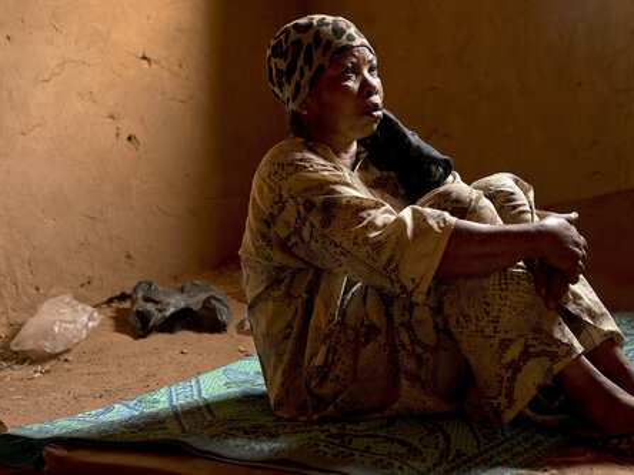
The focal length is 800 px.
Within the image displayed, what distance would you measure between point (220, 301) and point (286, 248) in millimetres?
2034

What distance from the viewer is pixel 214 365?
3.53m

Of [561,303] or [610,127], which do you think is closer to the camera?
[561,303]

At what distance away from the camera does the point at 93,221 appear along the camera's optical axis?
14.2 ft

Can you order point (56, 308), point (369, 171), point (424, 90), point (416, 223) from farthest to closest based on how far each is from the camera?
point (424, 90) > point (56, 308) > point (369, 171) > point (416, 223)

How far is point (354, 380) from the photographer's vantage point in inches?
85.6

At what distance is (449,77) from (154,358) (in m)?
2.49

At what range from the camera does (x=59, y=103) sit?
13.4 feet

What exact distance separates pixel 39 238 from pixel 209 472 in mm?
2430

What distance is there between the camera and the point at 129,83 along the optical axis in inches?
175

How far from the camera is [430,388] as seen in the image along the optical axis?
2.17 metres

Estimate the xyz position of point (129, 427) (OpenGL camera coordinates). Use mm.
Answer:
(-537, -545, -2327)

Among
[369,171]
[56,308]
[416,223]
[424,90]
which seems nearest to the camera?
[416,223]

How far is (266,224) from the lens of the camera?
2229 mm

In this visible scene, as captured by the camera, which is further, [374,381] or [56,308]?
[56,308]

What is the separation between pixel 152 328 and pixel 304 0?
2732 millimetres

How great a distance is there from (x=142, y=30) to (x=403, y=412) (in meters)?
3.08

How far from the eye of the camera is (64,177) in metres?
4.15

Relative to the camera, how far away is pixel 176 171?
15.6 feet

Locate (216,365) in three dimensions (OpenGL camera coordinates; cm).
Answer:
(-44, -56, -353)

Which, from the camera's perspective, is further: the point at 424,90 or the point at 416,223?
the point at 424,90

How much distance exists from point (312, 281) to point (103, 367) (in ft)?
5.45

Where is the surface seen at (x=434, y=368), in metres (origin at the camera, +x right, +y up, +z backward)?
(0.32, -0.35, -2.14)
